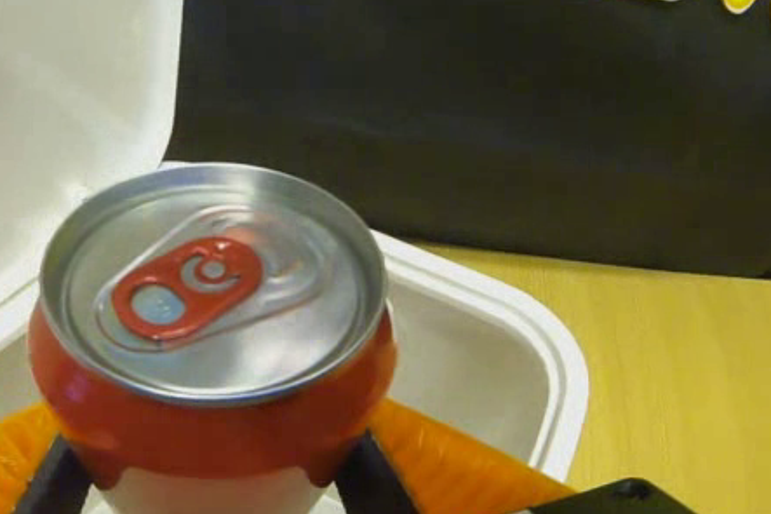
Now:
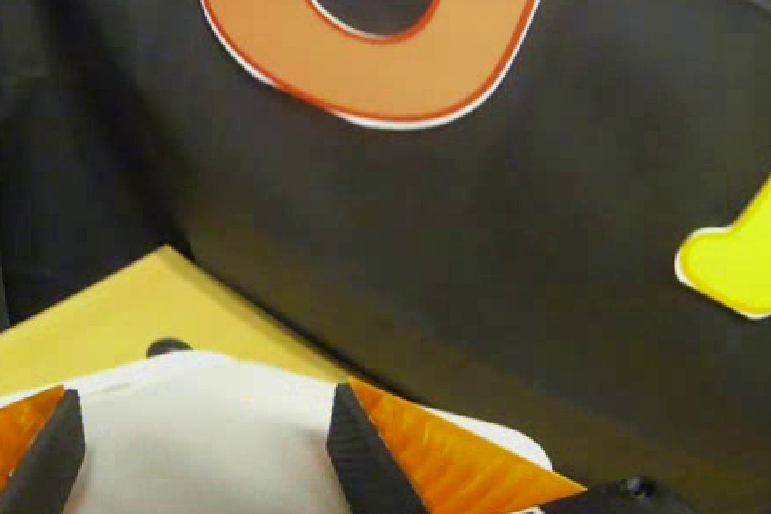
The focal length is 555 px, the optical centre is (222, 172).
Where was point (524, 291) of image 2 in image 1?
[438, 49]
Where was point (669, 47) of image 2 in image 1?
out of view
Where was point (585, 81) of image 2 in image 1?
out of view
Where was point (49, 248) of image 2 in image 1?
out of view
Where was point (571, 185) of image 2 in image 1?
out of view
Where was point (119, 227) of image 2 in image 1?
hidden
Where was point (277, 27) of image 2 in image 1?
out of view
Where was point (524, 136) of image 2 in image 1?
out of view
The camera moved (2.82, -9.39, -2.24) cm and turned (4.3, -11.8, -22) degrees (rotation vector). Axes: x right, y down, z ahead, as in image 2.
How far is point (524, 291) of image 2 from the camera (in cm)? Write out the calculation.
Same point in image 1: (438, 49)
Lens distortion: too large to triangulate
Depth ≈ 35.5 cm
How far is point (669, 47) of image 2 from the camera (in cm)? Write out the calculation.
Same point in image 1: out of view, so can't triangulate
Depth ≈ 24.8 cm
